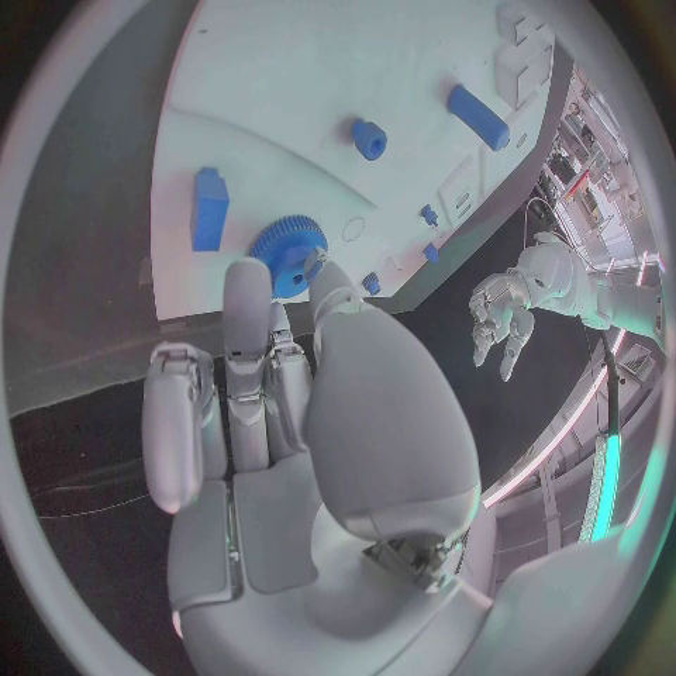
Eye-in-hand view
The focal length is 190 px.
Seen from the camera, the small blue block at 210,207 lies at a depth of 0.06 m.
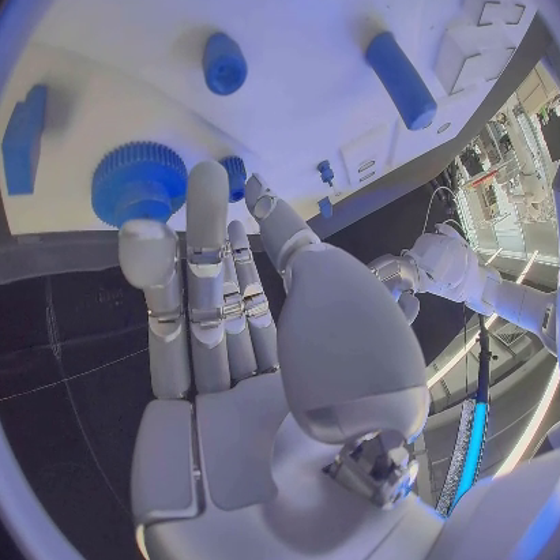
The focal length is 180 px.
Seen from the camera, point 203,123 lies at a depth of 0.08 m.
